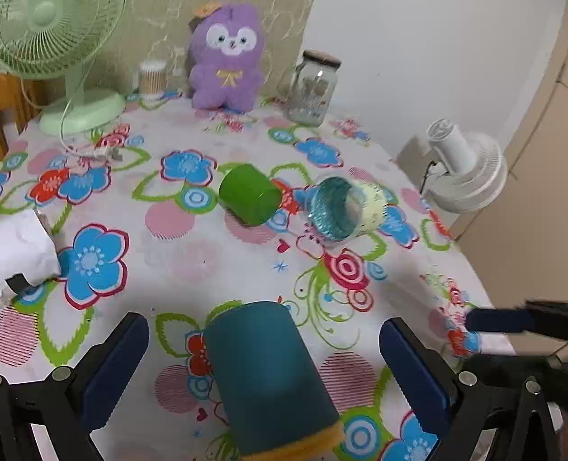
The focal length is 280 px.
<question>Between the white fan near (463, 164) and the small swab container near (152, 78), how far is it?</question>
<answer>79.6 centimeters</answer>
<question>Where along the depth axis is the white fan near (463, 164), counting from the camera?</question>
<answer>65.5 centimeters</answer>
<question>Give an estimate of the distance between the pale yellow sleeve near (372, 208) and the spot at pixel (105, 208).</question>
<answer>28.7 centimeters</answer>
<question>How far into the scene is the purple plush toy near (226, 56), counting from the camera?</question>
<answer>40.6 centimeters</answer>
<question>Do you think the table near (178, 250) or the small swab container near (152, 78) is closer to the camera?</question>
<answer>the table</answer>
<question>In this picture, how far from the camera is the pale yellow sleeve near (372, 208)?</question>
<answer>28.0 centimeters</answer>
